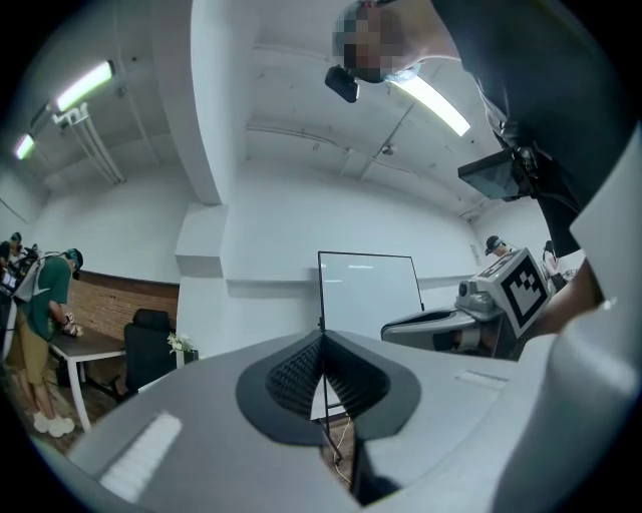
Question: The spot at pixel 387,126 and the spot at pixel 376,323: which one is nearer to the camera?
A) the spot at pixel 376,323 B) the spot at pixel 387,126
Answer: A) the spot at pixel 376,323

Question: How far from the camera would you say the spot at pixel 370,141 is?
A) 11.4 feet B) 22.3 feet C) 5.8 feet D) 3.0 feet
Answer: C) 5.8 feet

Question: Compute the depth of the spot at pixel 250,248 in camera coordinates.
A) 4.4 feet B) 1.5 feet C) 7.6 feet D) 2.6 feet
Answer: A) 4.4 feet

Question: Give an estimate of the distance between the spot at pixel 222,189 and the spot at pixel 392,194.
A) 8.1 feet B) 14.8 feet
Answer: A) 8.1 feet

Question: Which would the camera see as farther away: the spot at pixel 348,146 or the spot at pixel 222,189?
A) the spot at pixel 222,189 B) the spot at pixel 348,146
Answer: B) the spot at pixel 348,146

Question: Let me know the depth of the spot at pixel 392,194.
A) 7.7 feet B) 12.2 feet C) 19.5 feet
Answer: A) 7.7 feet

